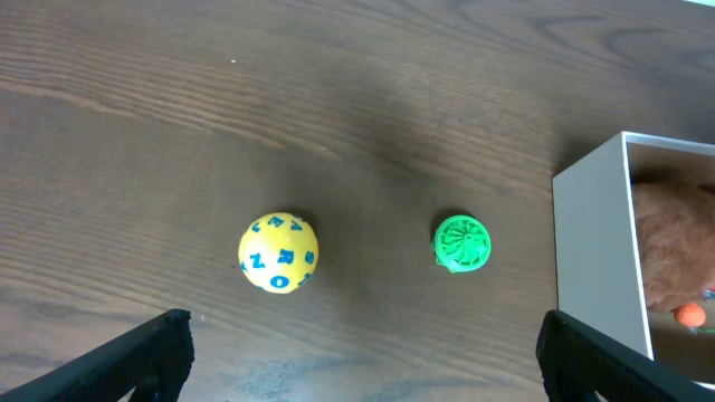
### Would the brown plush toy be left of centre in a horizontally flipped copy of this image?
yes

### Would turning the camera right reduce the error in centring the brown plush toy?
yes

